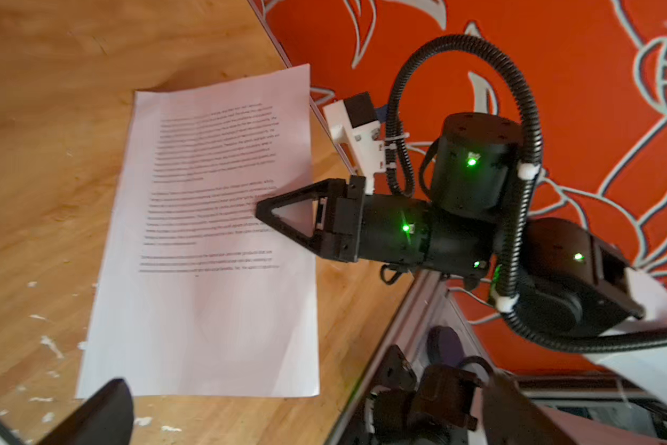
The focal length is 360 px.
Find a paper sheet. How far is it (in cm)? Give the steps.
Location: (206, 303)
Opposite edges: (197, 88), (197, 394)
Size in pixels = 394 - 88 = 306 px
Physical size: about 29.7 cm
Depth = focal length * physical size / size in pixels = 360 * 29.7 / 306 = 34.9 cm
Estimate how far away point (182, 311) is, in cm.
32.5
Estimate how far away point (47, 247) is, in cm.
32.1
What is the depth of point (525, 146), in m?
0.231
